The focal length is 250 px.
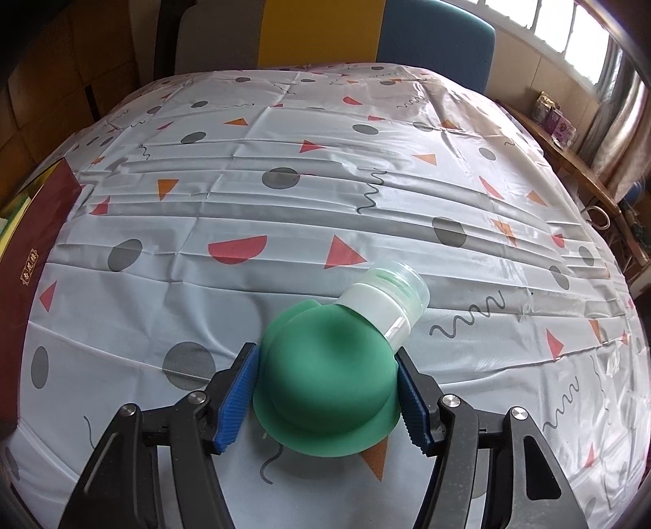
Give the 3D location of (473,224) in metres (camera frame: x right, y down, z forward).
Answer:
(0.126, -0.050, 0.179)

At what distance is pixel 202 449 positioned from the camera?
51 millimetres

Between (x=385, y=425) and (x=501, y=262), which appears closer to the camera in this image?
(x=385, y=425)

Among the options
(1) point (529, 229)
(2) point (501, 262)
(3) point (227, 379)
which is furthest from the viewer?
(1) point (529, 229)

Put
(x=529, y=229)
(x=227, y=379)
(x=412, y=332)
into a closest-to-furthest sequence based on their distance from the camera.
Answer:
(x=227, y=379) → (x=412, y=332) → (x=529, y=229)

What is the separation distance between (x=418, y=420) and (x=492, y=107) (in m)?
0.584

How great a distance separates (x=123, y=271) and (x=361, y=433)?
0.556 ft

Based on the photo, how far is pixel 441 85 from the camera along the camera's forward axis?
0.311 m

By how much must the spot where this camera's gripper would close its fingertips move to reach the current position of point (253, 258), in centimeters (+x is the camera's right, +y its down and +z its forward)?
(-4.3, -5.2, 1.4)

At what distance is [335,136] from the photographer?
231 mm

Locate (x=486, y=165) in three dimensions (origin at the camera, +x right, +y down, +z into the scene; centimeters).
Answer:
(20.3, -14.8, 23.9)

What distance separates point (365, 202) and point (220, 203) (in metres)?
0.107

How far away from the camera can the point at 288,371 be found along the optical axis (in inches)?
3.37

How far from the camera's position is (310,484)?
85 mm

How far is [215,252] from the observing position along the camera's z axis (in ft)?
0.470

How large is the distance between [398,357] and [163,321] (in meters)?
0.122

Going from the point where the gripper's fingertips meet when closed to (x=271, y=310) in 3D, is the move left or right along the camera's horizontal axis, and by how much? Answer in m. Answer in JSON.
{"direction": "left", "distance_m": 0.028}

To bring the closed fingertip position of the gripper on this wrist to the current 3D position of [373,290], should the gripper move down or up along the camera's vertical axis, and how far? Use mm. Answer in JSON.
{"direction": "up", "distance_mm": 34}

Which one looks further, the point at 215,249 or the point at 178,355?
the point at 215,249

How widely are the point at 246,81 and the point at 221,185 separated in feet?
1.210

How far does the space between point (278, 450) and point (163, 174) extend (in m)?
0.235

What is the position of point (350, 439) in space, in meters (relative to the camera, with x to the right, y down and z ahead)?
(0.010, 0.060, 0.084)

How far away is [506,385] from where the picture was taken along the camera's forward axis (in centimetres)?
11.3

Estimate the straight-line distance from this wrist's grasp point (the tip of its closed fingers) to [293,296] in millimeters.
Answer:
35

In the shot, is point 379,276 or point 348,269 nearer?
point 379,276

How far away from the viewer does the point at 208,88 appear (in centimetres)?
32.7

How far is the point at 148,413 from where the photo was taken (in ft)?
0.204
